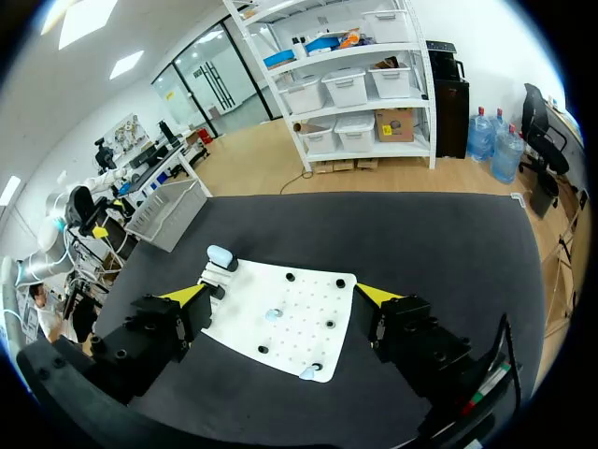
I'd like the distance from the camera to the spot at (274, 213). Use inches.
It's 17.1 in away.
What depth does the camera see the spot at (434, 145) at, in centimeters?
The camera is 114.0 cm from the spot at (434, 145).
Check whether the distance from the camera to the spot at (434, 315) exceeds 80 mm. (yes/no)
yes
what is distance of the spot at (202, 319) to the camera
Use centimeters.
8.7 cm from the camera.
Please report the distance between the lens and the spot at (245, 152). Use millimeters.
That's 2811 mm.
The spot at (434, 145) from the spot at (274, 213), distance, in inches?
Close to 58.1 in.
